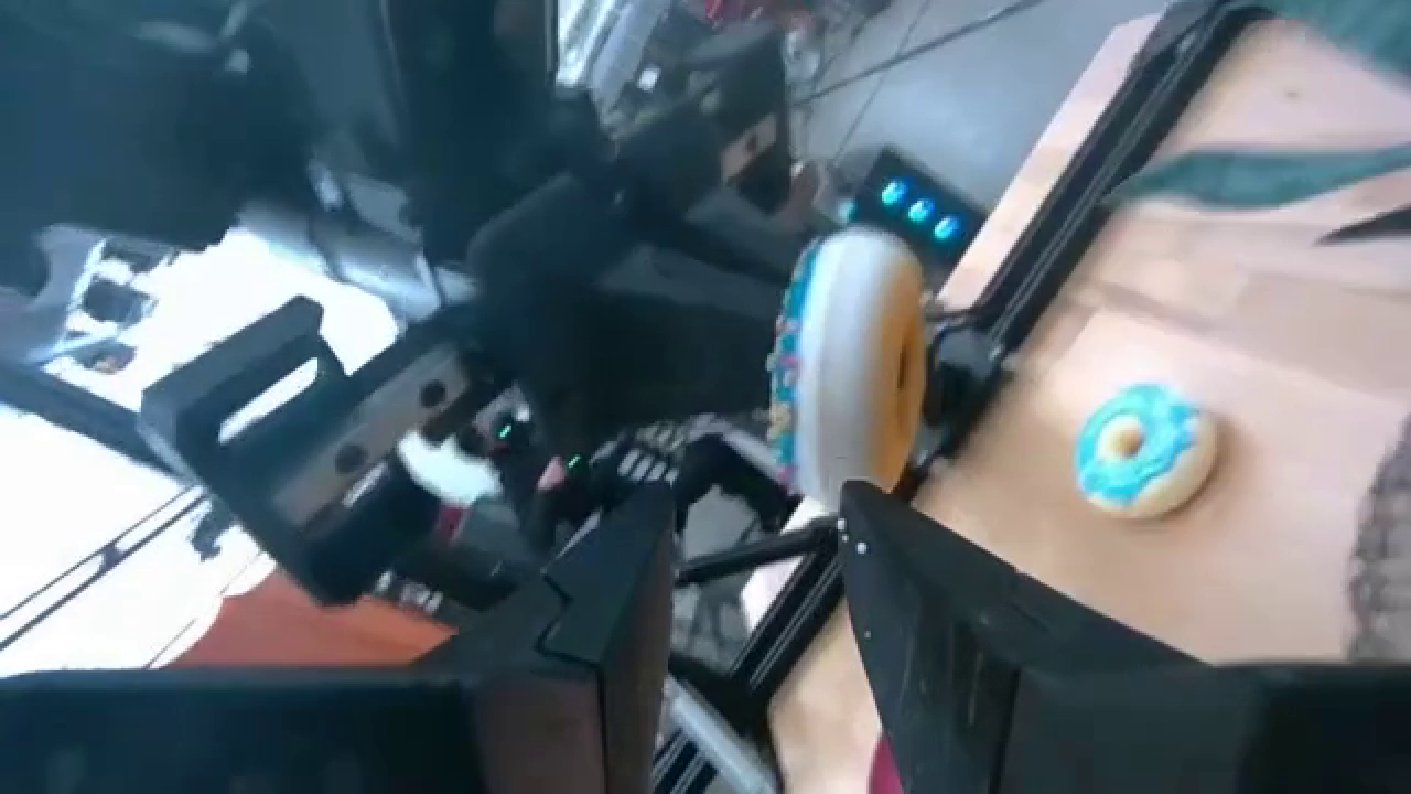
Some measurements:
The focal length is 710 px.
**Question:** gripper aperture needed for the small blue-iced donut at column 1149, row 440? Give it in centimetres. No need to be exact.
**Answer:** About 8 cm.

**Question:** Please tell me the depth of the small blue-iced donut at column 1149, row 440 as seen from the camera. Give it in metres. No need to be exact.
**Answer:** About 0.41 m.

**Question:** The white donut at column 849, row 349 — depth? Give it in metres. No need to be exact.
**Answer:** About 0.12 m.

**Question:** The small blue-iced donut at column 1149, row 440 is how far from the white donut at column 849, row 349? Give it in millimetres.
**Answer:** About 378 mm.

